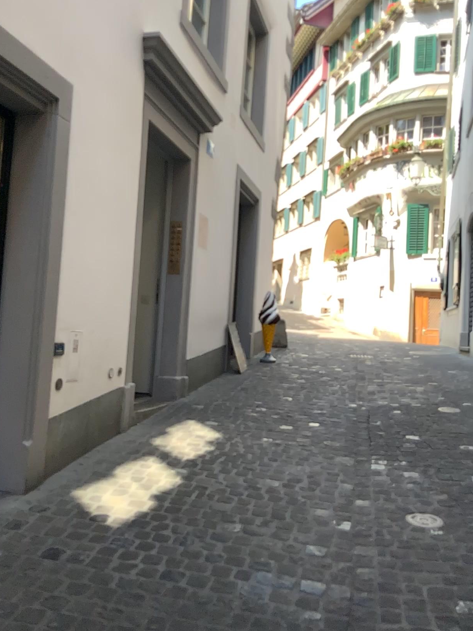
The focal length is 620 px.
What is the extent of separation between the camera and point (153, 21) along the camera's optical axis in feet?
15.2

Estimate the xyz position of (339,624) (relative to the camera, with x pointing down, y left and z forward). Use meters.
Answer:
(1.12, -0.37, 2.28)

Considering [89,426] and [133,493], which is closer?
[133,493]

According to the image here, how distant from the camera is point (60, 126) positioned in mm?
3369

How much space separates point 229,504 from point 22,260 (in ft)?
5.64

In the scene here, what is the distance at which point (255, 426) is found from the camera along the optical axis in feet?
15.9

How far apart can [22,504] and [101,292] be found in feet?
4.98

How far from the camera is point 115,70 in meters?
4.13

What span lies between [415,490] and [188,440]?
5.18ft

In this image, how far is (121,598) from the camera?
2354mm

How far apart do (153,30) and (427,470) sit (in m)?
3.69

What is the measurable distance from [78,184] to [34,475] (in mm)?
1678

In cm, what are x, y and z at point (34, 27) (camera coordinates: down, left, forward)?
(-148, 104, 314)

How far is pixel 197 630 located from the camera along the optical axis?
218 cm

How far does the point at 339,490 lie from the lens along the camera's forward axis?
141 inches

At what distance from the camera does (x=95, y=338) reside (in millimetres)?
4102

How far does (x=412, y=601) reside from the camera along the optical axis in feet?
8.05

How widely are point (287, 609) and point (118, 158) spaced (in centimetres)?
311

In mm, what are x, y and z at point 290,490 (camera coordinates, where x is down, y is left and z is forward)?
(989, -306, 3543)
